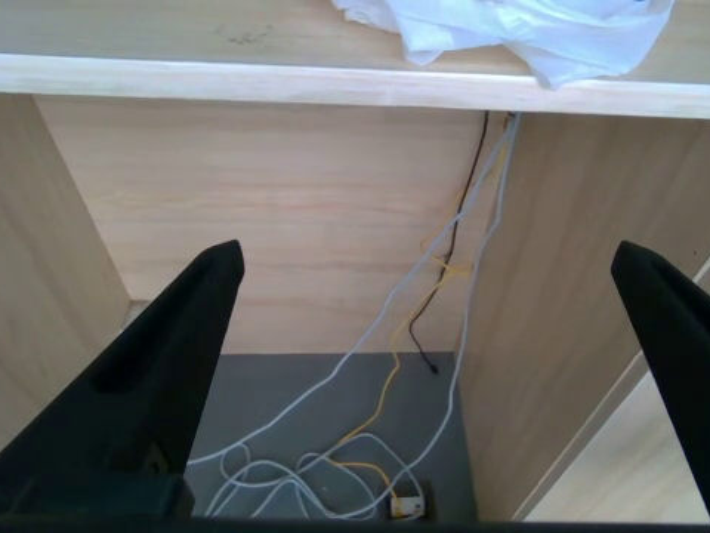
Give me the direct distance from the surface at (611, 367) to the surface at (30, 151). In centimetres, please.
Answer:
Around 83.3 cm.
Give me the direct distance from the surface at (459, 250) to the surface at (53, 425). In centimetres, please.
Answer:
Around 93.0 cm.
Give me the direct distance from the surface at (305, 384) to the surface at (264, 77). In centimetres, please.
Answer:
Around 101.5 cm.
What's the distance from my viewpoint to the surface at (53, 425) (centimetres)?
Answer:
Around 7.9 cm.
